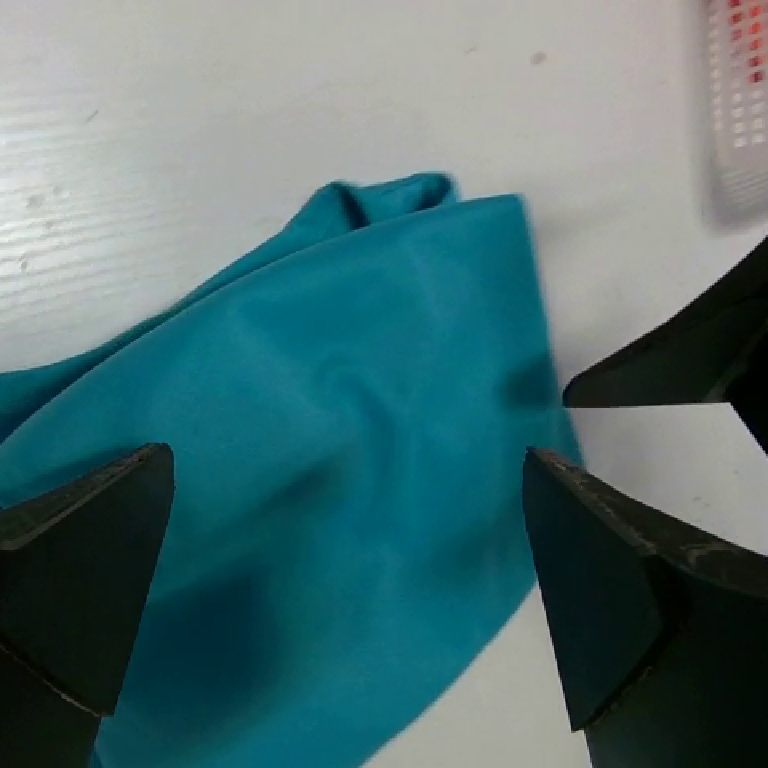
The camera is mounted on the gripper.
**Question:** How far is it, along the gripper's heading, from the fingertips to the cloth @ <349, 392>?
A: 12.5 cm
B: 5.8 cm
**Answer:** B

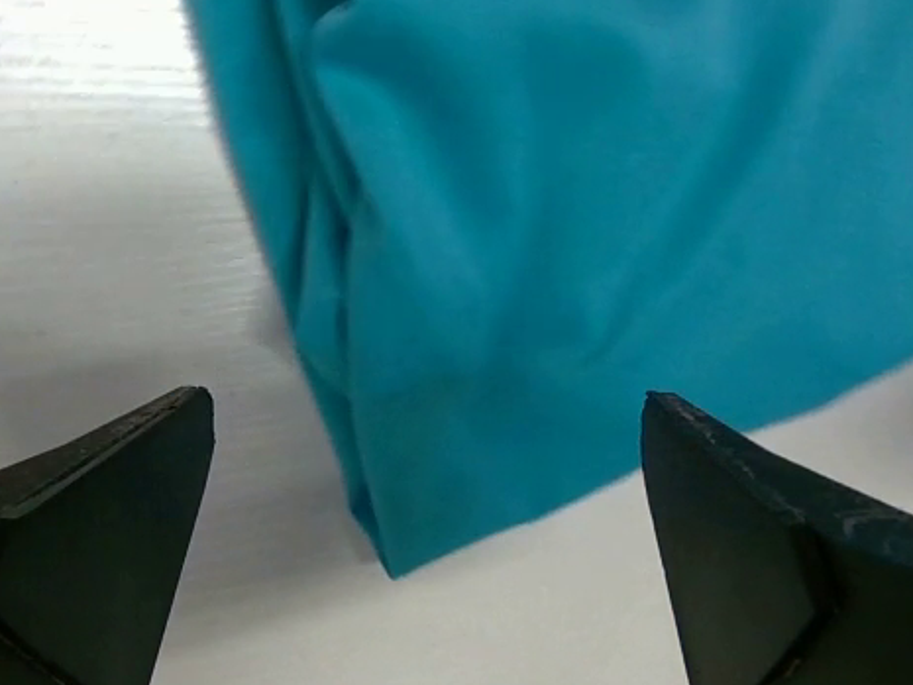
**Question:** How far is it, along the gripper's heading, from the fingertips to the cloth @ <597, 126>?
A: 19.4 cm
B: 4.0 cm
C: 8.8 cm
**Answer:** C

